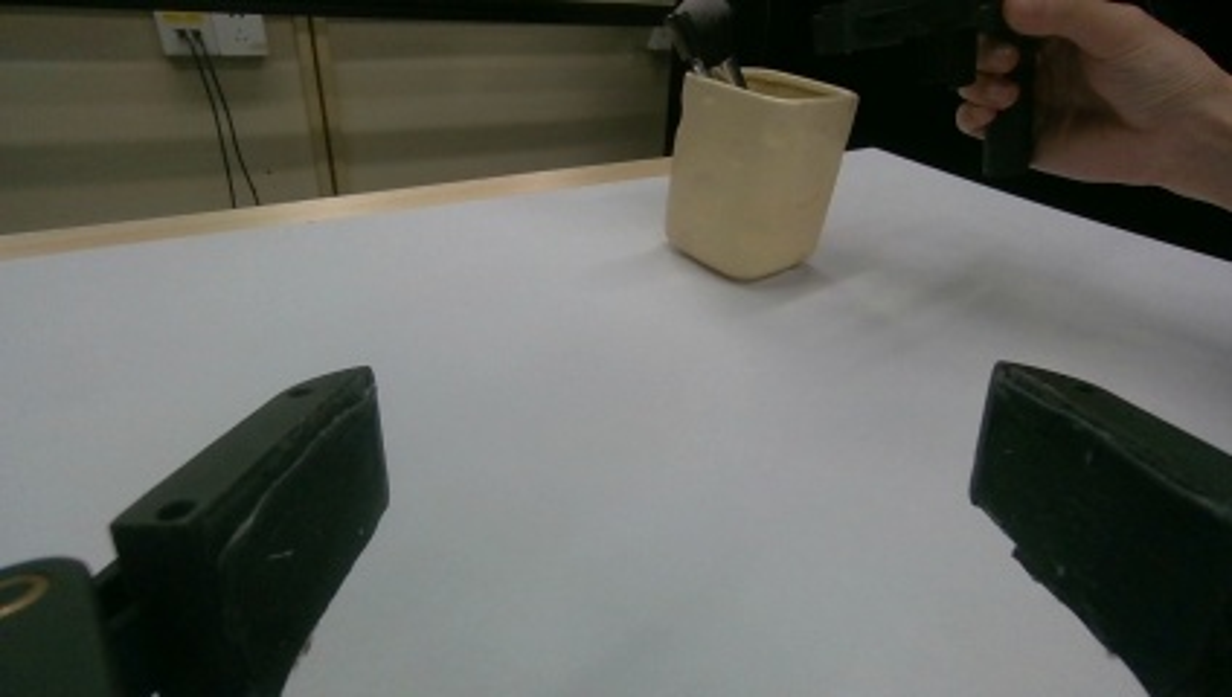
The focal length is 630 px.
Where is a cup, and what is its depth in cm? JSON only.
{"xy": [762, 135], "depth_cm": 33.4}
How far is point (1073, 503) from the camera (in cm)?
7.6
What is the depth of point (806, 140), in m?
0.340
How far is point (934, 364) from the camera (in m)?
0.328
